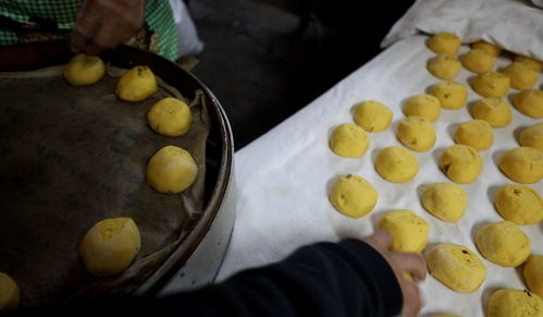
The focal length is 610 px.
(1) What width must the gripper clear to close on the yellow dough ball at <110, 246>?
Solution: 72 millimetres
